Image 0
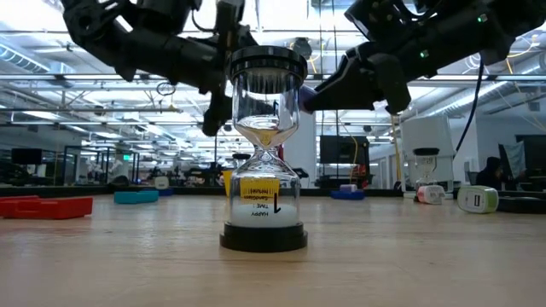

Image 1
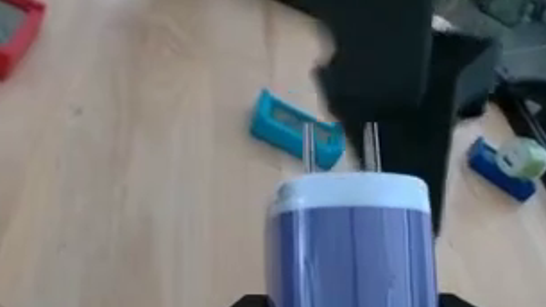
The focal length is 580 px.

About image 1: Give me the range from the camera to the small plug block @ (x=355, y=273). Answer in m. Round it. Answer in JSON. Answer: {"result_m": 0.09}
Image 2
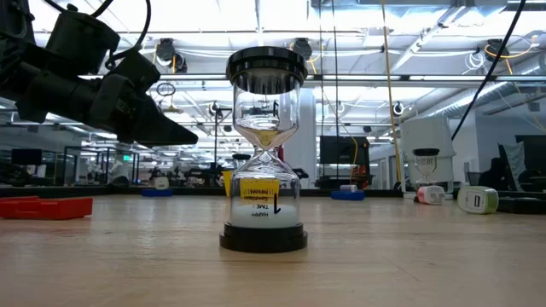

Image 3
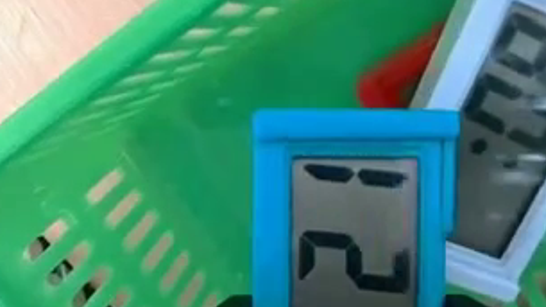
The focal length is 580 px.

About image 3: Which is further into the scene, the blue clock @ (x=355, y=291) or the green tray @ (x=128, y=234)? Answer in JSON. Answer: {"result": "green tray"}
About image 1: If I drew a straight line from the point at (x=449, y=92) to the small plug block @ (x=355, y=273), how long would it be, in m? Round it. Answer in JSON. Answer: {"result_m": 0.09}
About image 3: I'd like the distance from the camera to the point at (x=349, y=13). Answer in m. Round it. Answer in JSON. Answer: {"result_m": 0.14}
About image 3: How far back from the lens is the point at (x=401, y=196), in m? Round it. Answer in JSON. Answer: {"result_m": 0.10}
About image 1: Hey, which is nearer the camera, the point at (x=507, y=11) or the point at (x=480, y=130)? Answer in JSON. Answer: {"result": "point at (x=480, y=130)"}
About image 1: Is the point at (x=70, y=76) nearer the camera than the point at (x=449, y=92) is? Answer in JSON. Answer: {"result": false}
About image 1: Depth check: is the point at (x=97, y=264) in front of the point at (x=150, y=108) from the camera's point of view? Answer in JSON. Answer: {"result": true}
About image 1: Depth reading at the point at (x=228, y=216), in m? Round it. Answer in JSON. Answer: {"result_m": 0.32}
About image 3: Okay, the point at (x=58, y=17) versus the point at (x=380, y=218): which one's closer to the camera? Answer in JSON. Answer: {"result": "point at (x=380, y=218)"}
